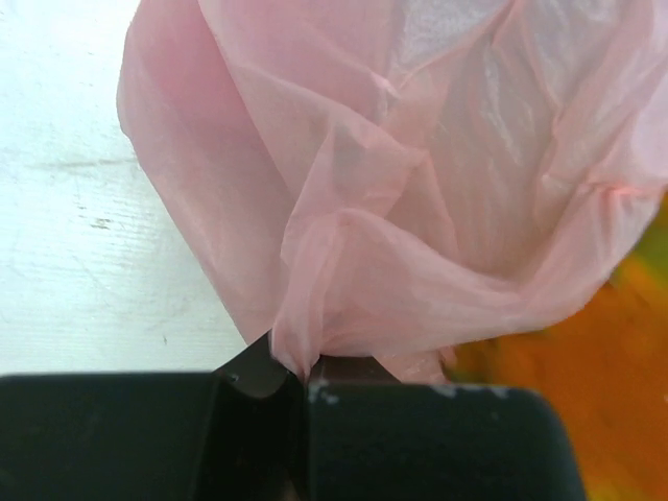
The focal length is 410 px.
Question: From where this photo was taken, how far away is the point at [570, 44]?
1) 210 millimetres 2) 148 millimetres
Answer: 1)

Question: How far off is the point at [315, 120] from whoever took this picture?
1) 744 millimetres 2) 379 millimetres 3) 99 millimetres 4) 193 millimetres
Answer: 4)

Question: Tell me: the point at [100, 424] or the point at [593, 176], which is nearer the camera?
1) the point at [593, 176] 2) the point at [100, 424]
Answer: 2)

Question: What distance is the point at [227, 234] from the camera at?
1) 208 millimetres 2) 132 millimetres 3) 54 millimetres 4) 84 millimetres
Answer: 1)

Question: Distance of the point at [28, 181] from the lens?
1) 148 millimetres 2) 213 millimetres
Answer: 2)

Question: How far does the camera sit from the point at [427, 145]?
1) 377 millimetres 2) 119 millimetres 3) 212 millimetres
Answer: 3)

